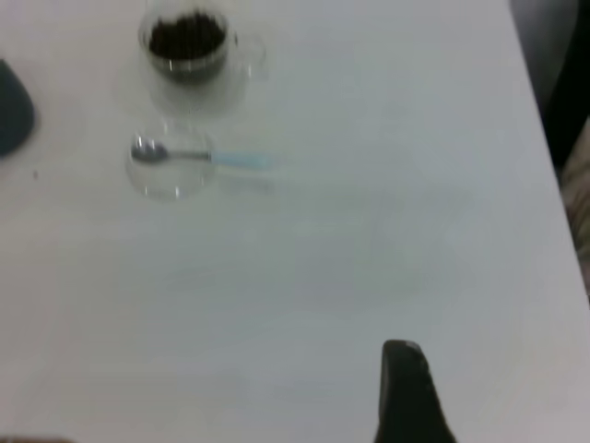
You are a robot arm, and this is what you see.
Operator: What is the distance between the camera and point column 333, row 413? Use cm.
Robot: approximately 44.4 centimeters
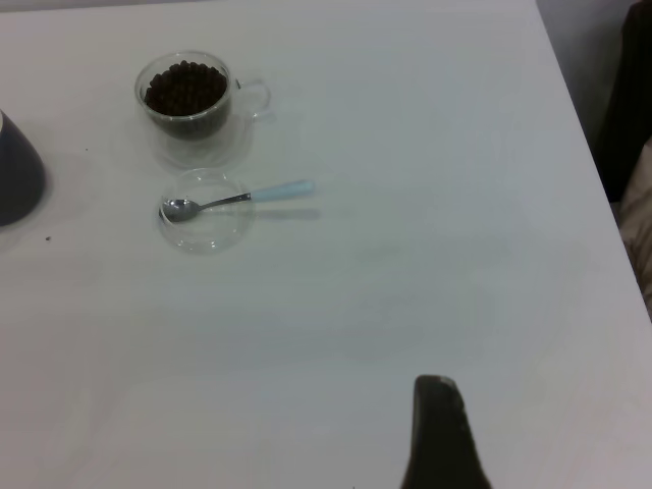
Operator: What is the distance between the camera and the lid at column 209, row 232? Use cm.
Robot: approximately 56.1 centimeters
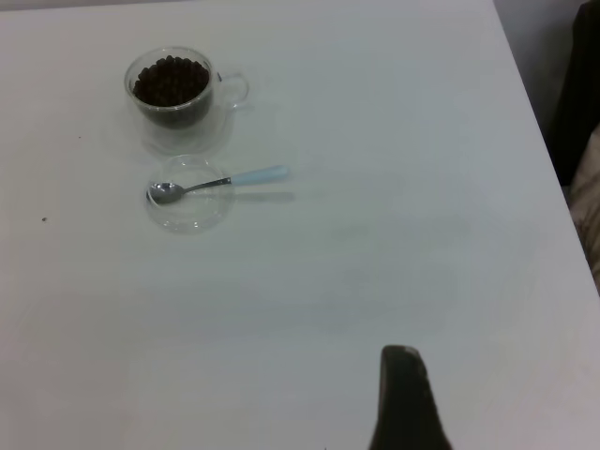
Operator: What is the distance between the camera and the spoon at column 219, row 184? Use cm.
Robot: approximately 57.8 centimeters
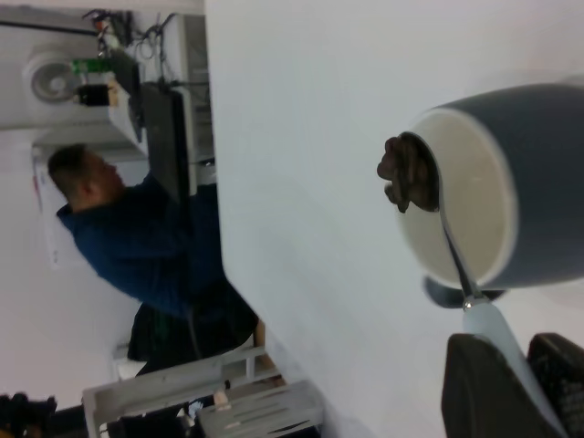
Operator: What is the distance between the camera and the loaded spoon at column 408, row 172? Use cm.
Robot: approximately 16.8 centimeters
